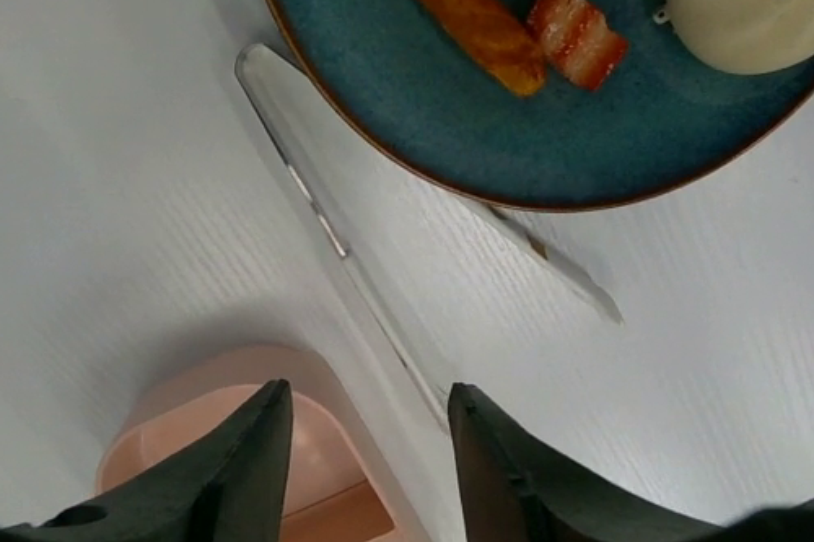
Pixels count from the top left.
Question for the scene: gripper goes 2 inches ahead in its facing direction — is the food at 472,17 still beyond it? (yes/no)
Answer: Yes.
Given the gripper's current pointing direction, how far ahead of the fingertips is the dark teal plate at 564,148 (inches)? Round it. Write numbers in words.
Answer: Four inches.
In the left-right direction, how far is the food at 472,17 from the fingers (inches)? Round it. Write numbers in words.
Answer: One inch right.
